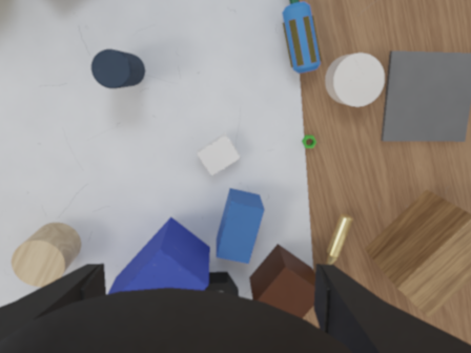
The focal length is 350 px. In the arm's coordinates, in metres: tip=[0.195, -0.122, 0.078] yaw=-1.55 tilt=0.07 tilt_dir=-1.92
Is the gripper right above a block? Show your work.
Block: at (218, 153)
Going straight down, the gripper lands at: (215, 168)
Error right in the picture ≈ 0.001 m
Error up in the picture ≈ 0.011 m
Picture right, in the arm's axes = (cos(yaw), sin(yaw)) = (cos(-1.55), sin(-1.55)) = (0.021, -1.000)
Picture up, in the arm's axes = (-sin(yaw), cos(yaw)) = (1.000, 0.021)
Move = error right × picture right + error up × picture up = 0.001 × (0.021, -1.000) + 0.011 × (1.000, 0.021) = (0.011, -0.001) m
Goal = tip + move = (0.195, -0.122) + (0.011, -0.001) = (0.206, -0.123) m
Length of the move = √(0.011² + (-0.001)²) = 0.011 m
Lined up (within 0.02 m)? 0.011 < 0.02, so yes
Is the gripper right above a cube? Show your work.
Cube: at (284, 283)
Going straight down, the gripper lands at: (215, 168)
Error right in the picture ≈ 0.050 m
Error up in the picture ≈ -0.081 m
Picture right, in the arm's axes = (cos(yaw), sin(yaw)) = (cos(-1.55), sin(-1.55)) = (0.021, -1.000)
Picture up, in the arm's axes = (-sin(yaw), cos(yaw)) = (1.000, 0.021)
Move = error right × picture right + error up × picture up = 0.050 × (0.021, -1.000) + (-0.081) × (1.000, 0.021) = (-0.080, -0.052) m
Goal = tip + move = (0.195, -0.122) + (-0.080, -0.052) = (0.115, -0.174) m
Length of the move = √((-0.080)² + (-0.052)²) = 0.095 m
Lined up (within 0.02 m)? 0.095 ≥ 0.02, so no
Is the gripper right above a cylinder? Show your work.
Cylinder: at (117, 68)
Going straight down, the gripper lands at: (215, 168)
Error right in the picture ≈ -0.059 m
Error up in the picture ≈ 0.071 m
Picture right, in the arm's axes = (cos(yaw), sin(yaw)) = (cos(-1.55), sin(-1.55)) = (0.021, -1.000)
Picture up, in the arm's axes = (-sin(yaw), cos(yaw)) = (1.000, 0.021)
Move = error right × picture right + error up × picture up = -0.059 × (0.021, -1.000) + 0.071 × (1.000, 0.021) = (0.070, 0.060) m
Goal = tip + move = (0.195, -0.122) + (0.070, 0.060) = (0.265, -0.062) m
Length of the move = √(0.070² + 0.060²) = 0.092 m
Lined up (within 0.02 m)? 0.092 ≥ 0.02, so no
